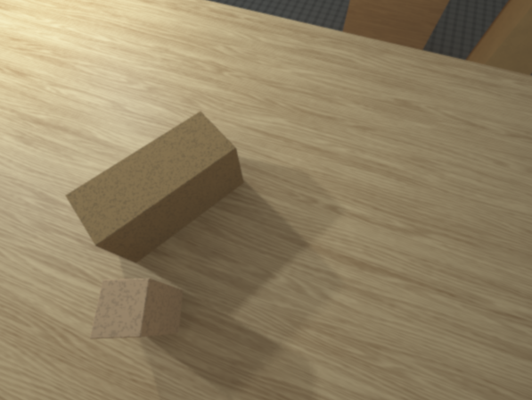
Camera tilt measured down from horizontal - 66 degrees
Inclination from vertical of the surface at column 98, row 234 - 90 degrees
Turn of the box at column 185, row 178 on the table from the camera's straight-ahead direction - 53 degrees
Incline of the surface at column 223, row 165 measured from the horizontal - 90 degrees
